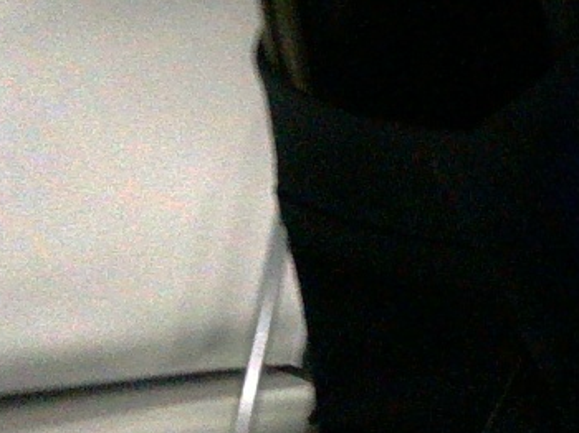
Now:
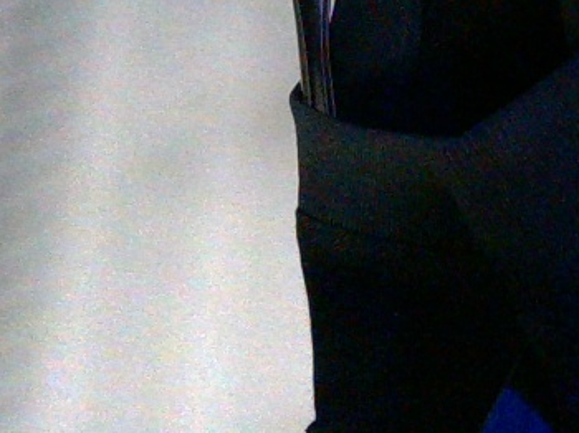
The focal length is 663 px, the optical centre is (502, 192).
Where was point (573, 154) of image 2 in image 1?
moved
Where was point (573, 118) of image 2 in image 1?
moved
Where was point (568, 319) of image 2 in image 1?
on the gripper
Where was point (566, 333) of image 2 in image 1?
on the gripper
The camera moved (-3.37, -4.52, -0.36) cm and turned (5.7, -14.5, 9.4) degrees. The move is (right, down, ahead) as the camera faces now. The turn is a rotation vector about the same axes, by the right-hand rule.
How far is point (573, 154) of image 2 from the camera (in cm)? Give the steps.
In image 1: it moved, so can't triangulate
Depth ≈ 7.5 cm
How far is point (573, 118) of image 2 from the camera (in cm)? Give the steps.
In image 1: it moved, so can't triangulate
Depth ≈ 7.5 cm
